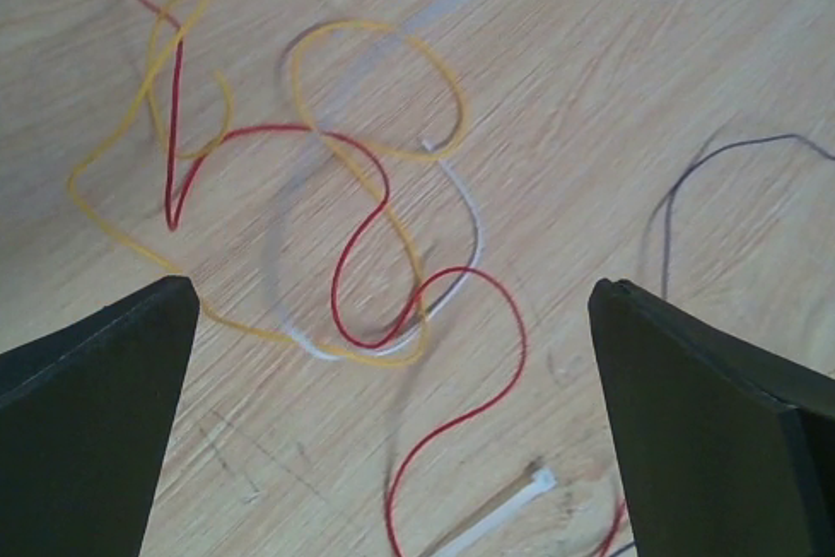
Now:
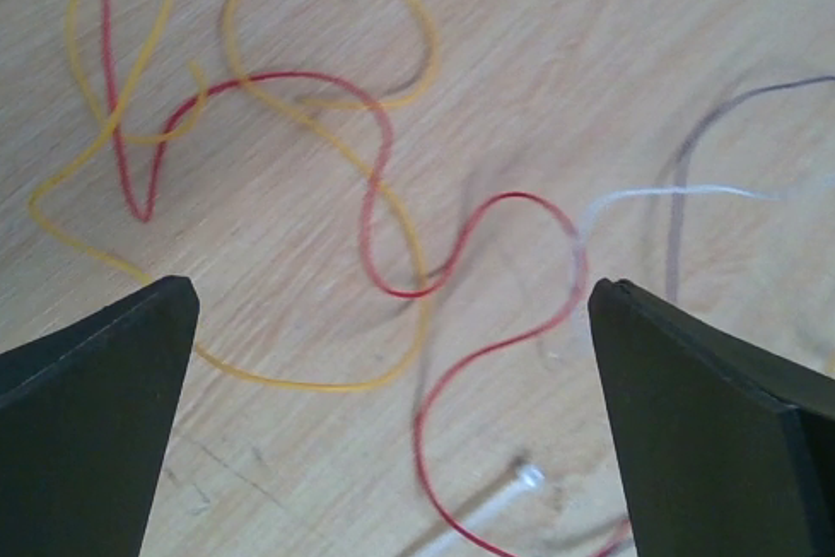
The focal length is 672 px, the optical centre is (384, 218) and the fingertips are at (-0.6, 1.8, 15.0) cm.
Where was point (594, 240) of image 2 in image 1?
[595, 269]
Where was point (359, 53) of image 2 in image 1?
[392, 99]
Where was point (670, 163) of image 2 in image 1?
[658, 205]
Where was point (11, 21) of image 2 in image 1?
[97, 60]
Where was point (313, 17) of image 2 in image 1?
[351, 68]
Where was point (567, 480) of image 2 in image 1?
[577, 486]
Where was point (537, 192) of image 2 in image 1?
[545, 225]
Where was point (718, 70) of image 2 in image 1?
[696, 126]
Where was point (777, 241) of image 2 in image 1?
[754, 277]
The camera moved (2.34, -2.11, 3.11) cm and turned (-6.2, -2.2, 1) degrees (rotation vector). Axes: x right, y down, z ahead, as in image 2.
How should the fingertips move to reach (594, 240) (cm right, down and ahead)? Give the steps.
Same point in image 1: (595, 269)
Lens distortion: small
Without the rotation = (595, 269) rotated by (6.2, 2.2, -1) degrees = (623, 192)
Shift in y = 192 - 240 = -48 px
Pixels from centre = 192 - 218 = -26 px
Depth = (focal length * move down - pixels from centre * move ahead) / shift = (672 * (-2.11) - (-26) * 3.11) / (-48) = (-1417.92 - (-80.86)) / (-48) = -1337.06 / (-48) = 27.9 cm
Right of the camera = (x - centre x) * depth / focal length = (594 - 384) * 27.9 / 672 = 8.7 cm
Down from the camera = (y - centre y) * depth / focal length = (240 - 218) * 27.9 / 672 = 0.9 cm
From the fingertips = (right, down, depth) - fingertips = (8.7, 0.9, 27.9) - (-0.6, 1.8, 15.0) = (9.3, -0.9, 12.9) cm
Between the fingers? no
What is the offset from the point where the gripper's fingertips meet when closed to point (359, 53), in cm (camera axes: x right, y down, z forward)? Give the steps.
Same point in image 1: (392, 99)
Lens distortion: small
Without the rotation = (392, 99) rotated by (6.2, 2.2, -1) degrees = (416, 22)
Shift in x = 416 - 359 = 57 px
Pixels from centre = 416 - 384 = 32 px
Depth = (focal length * move right - pixels from centre * move ahead) / shift = (672 * 2.34 - 32 * 3.11) / 57 = (1572.48 - 99.52) / 57 = 1472.96 / 57 = 25.8 cm
Right of the camera = (x - centre x) * depth / focal length = (359 - 384) * 25.8 / 672 = -1.0 cm
Down from the camera = (y - centre y) * depth / focal length = (53 - 218) * 25.8 / 672 = -6.3 cm
From the fingertips = (right, down, depth) - fingertips = (-1.0, -6.3, 25.8) - (-0.6, 1.8, 15.0) = (-0.4, -8.1, 10.8) cm
Between the fingers? no
